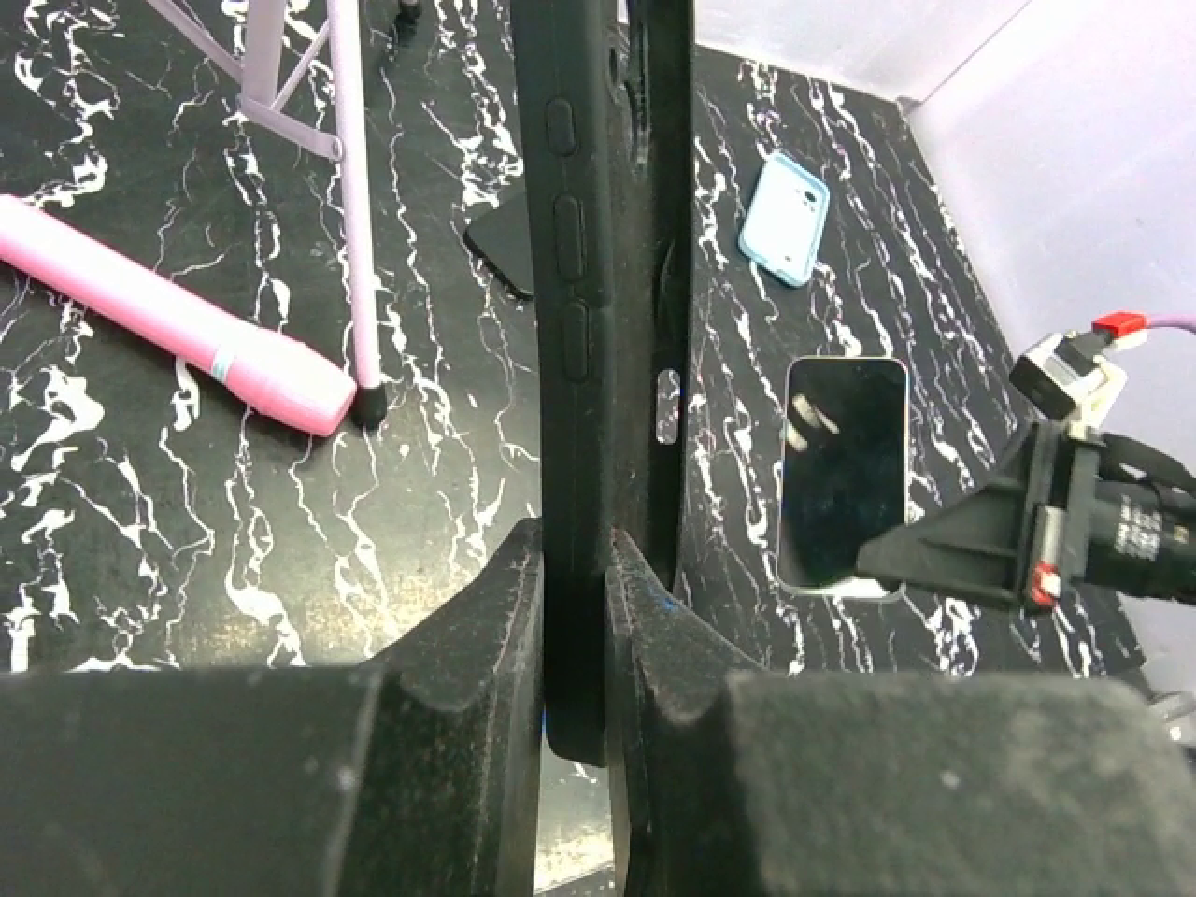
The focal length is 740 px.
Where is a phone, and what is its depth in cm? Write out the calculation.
Position in the image: (845, 475)
Edge pixels: (838, 595), (851, 358)
Apparent size = √((851 − 838)² + (595 − 358)²) = 237 px
Actual size ≈ 14.2 cm
Distance from the camera = focal length × actual size / apparent size = 740 × 14.2 / 237 = 44.3 cm
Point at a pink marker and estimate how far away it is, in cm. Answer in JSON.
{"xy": [271, 372], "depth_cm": 39.1}
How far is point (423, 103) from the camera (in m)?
0.563
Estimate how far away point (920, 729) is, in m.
0.032
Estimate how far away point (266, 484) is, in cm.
40.6
